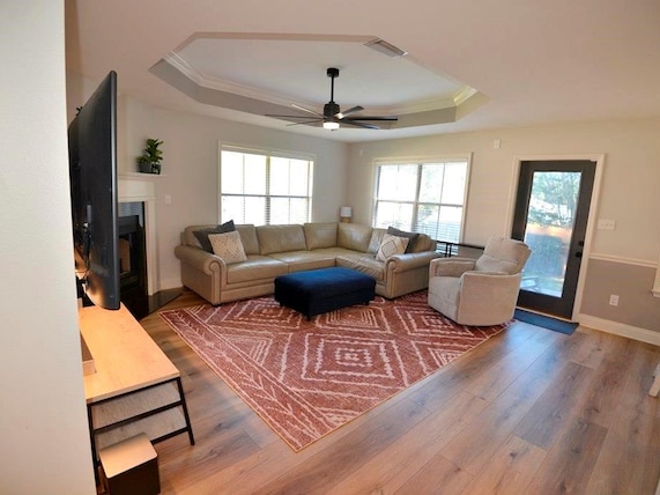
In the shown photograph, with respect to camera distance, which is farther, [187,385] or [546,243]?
[546,243]

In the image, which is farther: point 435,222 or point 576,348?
point 435,222

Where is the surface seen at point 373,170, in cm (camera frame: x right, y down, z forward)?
(80, -139, 618)

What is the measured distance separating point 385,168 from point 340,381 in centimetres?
433

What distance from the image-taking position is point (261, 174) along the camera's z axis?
5.44 meters

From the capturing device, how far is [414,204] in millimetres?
5684

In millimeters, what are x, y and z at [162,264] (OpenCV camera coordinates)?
(-2230, 223, 4562)

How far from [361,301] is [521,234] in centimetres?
234

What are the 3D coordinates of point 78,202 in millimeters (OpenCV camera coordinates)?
(-893, -158, 1218)

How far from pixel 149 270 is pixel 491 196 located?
4.59m

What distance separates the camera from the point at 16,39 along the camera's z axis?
0.80 metres

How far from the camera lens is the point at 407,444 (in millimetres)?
1998

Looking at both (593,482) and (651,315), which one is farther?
(651,315)

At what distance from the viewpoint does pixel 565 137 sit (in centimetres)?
402

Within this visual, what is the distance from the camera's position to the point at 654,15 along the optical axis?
168 cm

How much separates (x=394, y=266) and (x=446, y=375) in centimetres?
186

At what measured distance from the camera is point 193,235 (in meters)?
4.48

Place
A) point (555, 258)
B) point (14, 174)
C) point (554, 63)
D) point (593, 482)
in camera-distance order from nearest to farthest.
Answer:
1. point (14, 174)
2. point (593, 482)
3. point (554, 63)
4. point (555, 258)

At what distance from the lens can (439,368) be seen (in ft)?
9.45

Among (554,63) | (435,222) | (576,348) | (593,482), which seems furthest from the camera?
(435,222)

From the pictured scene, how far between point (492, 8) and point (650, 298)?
3.63 metres

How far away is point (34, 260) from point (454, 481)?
2.04m

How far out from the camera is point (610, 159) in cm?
375
